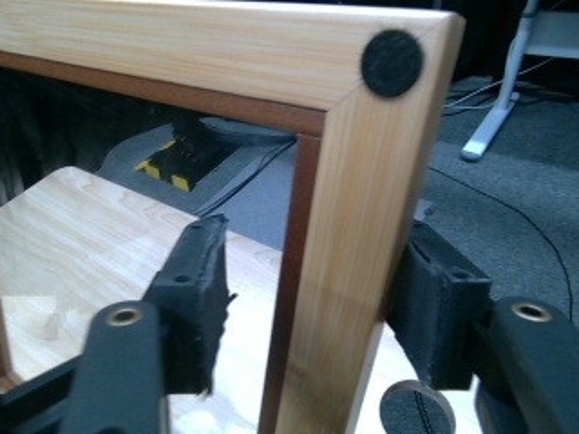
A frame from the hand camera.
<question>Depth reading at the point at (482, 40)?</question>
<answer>173.9 centimetres</answer>
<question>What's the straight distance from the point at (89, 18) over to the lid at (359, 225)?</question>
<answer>7.9 centimetres</answer>
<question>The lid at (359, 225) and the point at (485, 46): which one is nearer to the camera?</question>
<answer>the lid at (359, 225)</answer>
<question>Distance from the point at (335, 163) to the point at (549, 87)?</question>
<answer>202.3 centimetres</answer>
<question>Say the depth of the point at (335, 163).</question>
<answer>7.3 centimetres</answer>
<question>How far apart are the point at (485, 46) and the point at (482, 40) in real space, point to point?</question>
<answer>3.9 centimetres</answer>
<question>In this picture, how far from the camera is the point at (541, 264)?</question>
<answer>112.6 centimetres</answer>
